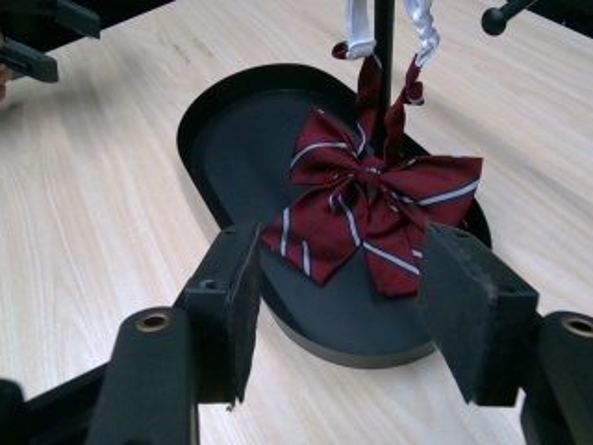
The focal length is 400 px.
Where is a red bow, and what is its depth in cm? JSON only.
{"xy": [369, 204], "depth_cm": 27.8}
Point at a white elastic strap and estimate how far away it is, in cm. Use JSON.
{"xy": [360, 41], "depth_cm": 20.5}
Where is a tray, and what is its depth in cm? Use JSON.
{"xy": [358, 329], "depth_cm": 25.2}
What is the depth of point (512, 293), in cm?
6.8
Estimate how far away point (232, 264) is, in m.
0.08
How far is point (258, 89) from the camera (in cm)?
40.1
